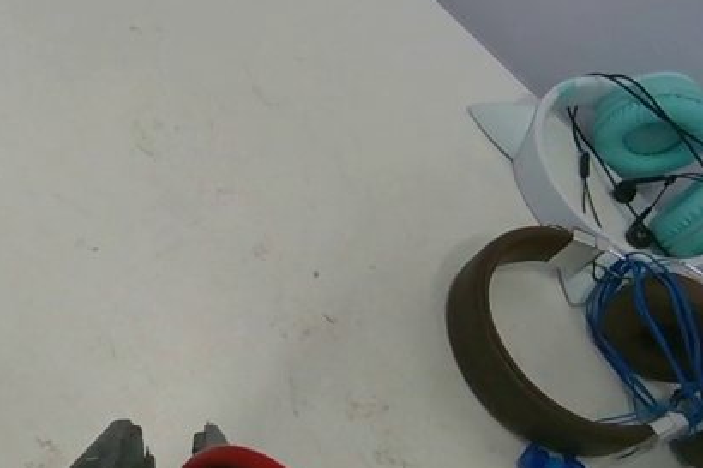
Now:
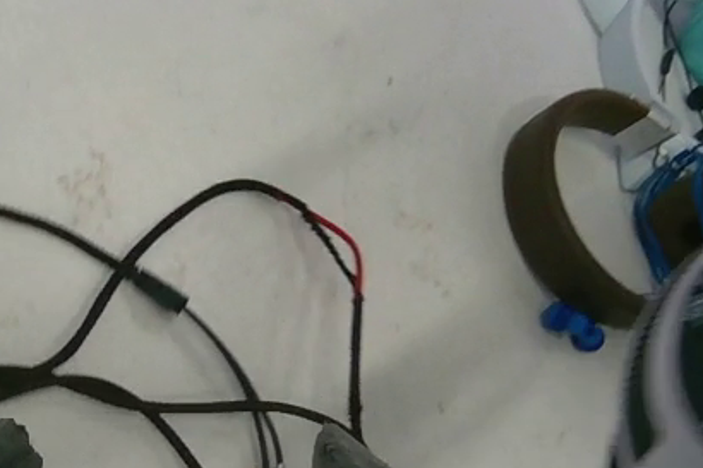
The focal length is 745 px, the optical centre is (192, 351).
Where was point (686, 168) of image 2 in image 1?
[625, 277]
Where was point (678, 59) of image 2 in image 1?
[594, 158]
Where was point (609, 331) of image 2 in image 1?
[588, 462]
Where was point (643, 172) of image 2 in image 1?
[587, 285]
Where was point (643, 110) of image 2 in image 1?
[568, 235]
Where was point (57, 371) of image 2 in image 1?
out of view
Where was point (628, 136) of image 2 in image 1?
[562, 258]
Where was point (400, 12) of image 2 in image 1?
[312, 204]
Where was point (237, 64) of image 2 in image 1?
[164, 307]
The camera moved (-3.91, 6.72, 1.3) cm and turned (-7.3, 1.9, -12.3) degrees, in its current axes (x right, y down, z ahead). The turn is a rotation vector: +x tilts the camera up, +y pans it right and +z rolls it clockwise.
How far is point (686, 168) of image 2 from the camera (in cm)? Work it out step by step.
In image 1: (625, 277)
Lens distortion: small
Corrected for the turn = (625, 277) rotated by (7.3, -1.9, 12.3) degrees = (614, 274)
Shift in y = 274 - 168 = 106 px
Pixels from centre = 274 - 351 = -77 px
Depth = (focal length · move down - pixels from centre · move ahead) / shift = (745 · 6.72 - (-77) · 1.3) / 106 = (5006.4 - (-100.1)) / 106 = 5106.5 / 106 = 48.2 cm
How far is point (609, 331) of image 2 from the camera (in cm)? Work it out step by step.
In image 1: (588, 462)
Lens distortion: small
Corrected for the turn = (588, 462) rotated by (7.3, -1.9, 12.3) degrees = (529, 442)
Shift in y = 442 - 331 = 111 px
Pixels from centre = 442 - 351 = 91 px
Depth = (focal length · move down - pixels from centre · move ahead) / shift = (745 · 6.72 - 91 · 1.3) / 111 = (5006.4 - 118.3) / 111 = 4888.1 / 111 = 44.0 cm
